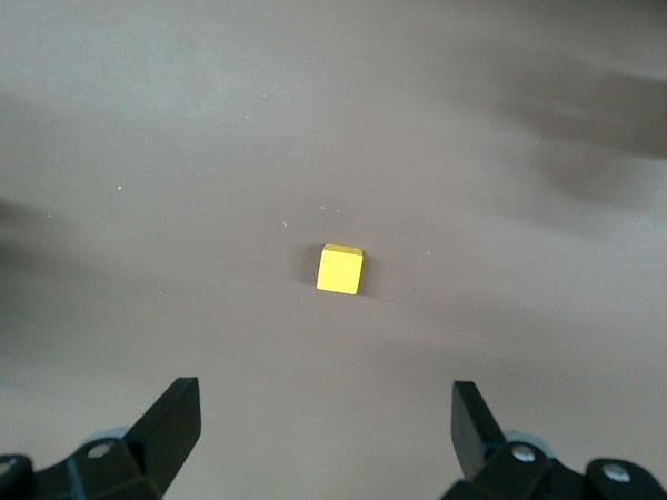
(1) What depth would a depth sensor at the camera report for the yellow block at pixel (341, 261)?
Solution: 52.1 centimetres.
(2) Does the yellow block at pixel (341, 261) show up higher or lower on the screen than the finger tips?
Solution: Higher.
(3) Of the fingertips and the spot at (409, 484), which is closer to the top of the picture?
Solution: The fingertips.
